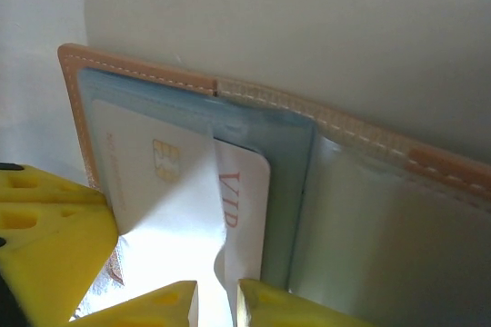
**Question:** Is the VIP card at (243, 211) displaced by more than 4 centimeters from the gripper's pointing axis? Return JSON.
**Answer:** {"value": false}

**Question:** In the camera image, which side of the hand is the pale credit card at (152, 211) on: right or left? Return JSON.
**Answer:** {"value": "left"}

**Question:** Is 0.91 centimeters forward too far, in the sense that the gripper's fingertips would go past the pale credit card at (152, 211)? Return JSON.
**Answer:** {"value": false}

**Question:** Approaching the pale credit card at (152, 211): gripper up or down in frame? Return JSON.
**Answer:** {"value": "up"}

